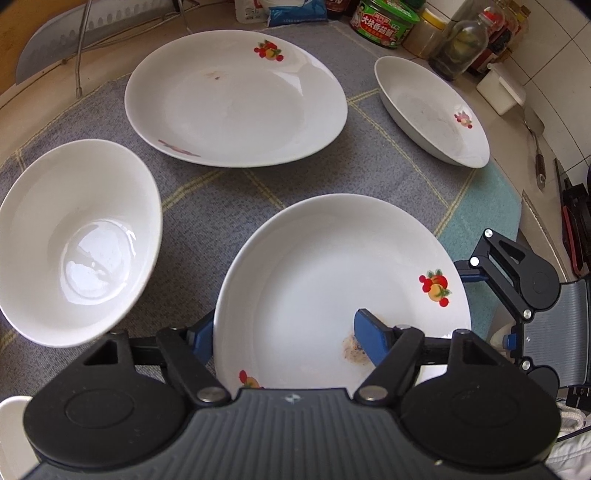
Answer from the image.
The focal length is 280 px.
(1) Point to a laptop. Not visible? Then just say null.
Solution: null
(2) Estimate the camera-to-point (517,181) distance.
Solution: 34.7 centimetres
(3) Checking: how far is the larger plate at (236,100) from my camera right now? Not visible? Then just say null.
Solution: 21.9 centimetres
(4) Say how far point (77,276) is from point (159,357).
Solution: 10.3 centimetres
